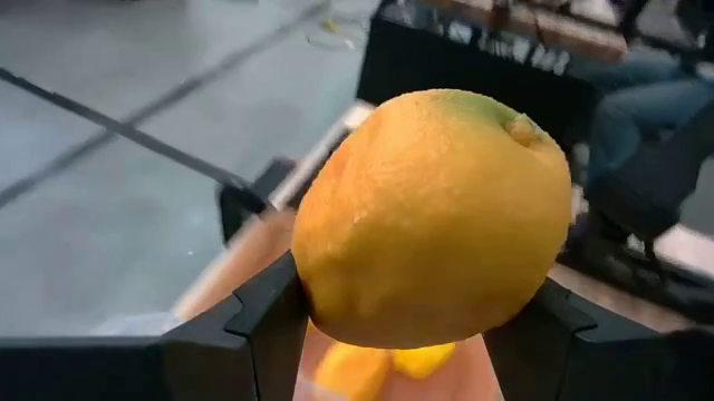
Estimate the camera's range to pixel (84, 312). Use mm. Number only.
1155
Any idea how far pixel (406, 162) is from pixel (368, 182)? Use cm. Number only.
0.8
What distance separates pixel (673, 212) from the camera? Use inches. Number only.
14.1
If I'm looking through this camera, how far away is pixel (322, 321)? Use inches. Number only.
3.4
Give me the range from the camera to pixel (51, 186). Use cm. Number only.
145.0
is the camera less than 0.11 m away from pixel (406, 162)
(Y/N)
Y
